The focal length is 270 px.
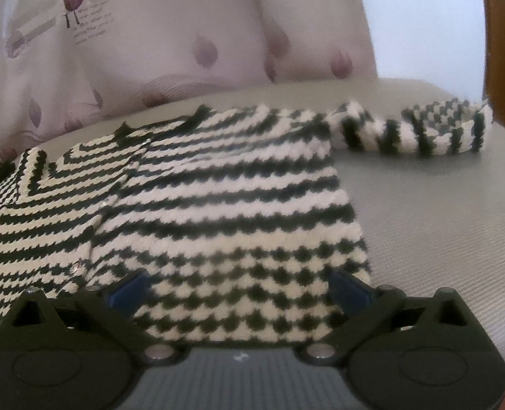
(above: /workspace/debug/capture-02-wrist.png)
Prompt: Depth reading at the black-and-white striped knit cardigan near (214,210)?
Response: around 9.4 inches

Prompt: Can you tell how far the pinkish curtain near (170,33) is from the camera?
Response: around 19.7 inches

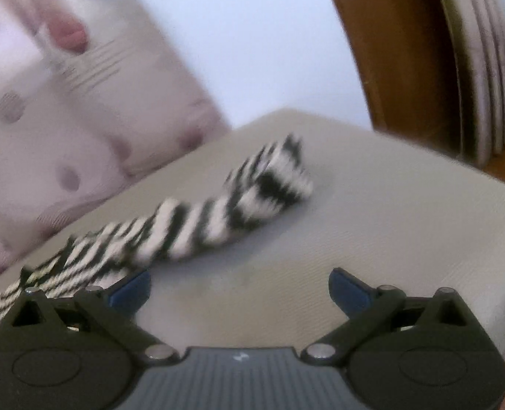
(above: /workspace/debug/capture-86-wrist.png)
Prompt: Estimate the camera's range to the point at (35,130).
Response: around 18.4 inches

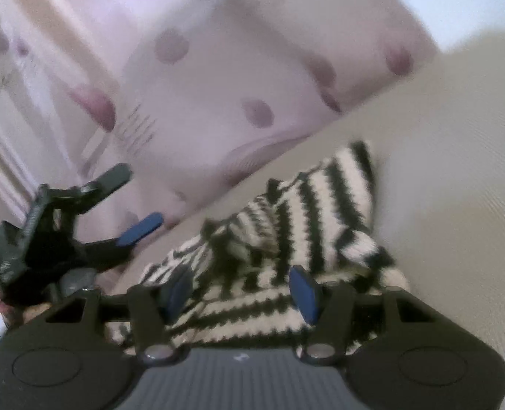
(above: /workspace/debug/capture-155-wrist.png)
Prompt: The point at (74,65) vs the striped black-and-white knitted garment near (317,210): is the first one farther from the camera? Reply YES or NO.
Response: YES

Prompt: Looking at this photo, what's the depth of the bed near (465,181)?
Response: around 7.2 inches

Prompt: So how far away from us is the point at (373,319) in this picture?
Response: around 3.0 inches

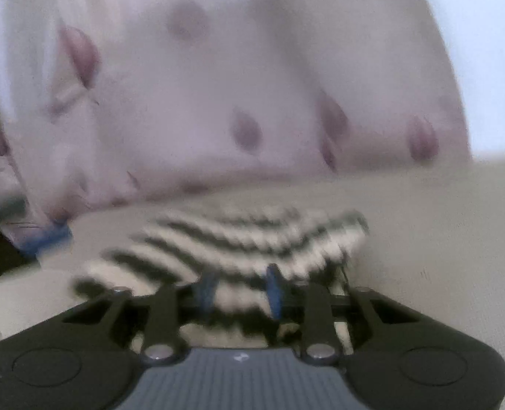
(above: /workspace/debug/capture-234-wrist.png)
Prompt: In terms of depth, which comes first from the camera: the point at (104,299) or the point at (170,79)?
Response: the point at (104,299)

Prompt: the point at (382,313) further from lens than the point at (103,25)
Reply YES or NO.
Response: NO

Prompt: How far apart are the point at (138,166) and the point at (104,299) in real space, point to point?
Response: around 20.7 inches

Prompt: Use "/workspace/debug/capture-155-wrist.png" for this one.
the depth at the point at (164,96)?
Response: around 21.1 inches

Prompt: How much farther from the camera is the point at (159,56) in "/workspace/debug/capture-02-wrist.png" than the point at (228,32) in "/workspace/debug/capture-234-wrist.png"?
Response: 5.1 inches

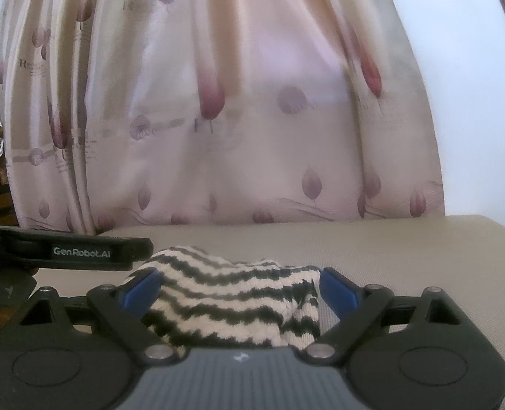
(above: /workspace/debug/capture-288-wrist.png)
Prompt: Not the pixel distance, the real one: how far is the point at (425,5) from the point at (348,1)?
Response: around 11.4 inches

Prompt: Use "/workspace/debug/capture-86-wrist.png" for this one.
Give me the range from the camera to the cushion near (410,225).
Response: around 8.6 inches

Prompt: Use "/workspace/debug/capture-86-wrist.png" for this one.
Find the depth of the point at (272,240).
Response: around 10.6 inches

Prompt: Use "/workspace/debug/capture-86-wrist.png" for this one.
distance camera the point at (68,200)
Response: around 22.1 inches

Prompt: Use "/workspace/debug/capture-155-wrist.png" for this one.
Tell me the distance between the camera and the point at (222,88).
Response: around 20.8 inches

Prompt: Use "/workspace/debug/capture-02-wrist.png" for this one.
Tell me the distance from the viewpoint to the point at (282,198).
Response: around 9.4 inches

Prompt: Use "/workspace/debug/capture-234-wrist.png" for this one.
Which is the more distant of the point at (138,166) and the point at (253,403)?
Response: the point at (138,166)

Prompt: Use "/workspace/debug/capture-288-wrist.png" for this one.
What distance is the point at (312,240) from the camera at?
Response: around 22.0 inches

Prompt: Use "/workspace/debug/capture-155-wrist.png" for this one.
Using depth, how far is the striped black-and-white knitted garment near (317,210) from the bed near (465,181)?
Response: around 6.3 inches

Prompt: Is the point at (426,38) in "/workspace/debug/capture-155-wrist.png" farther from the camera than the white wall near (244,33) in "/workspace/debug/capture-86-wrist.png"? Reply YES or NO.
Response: NO

